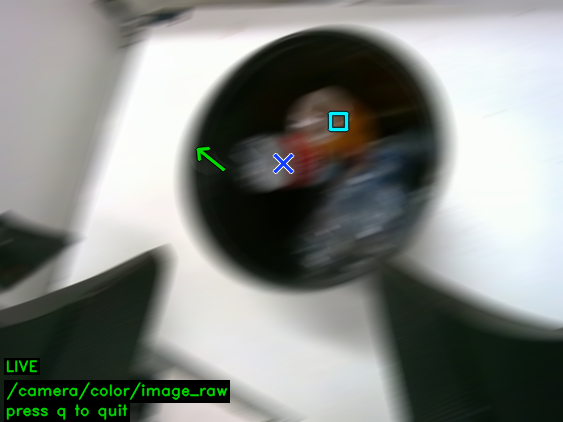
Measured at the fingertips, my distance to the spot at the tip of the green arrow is 236 mm.
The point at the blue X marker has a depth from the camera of 376 mm.
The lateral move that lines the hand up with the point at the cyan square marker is 63 mm right.
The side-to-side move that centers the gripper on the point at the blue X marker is 7 mm right.
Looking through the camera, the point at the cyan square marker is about 353 mm away.
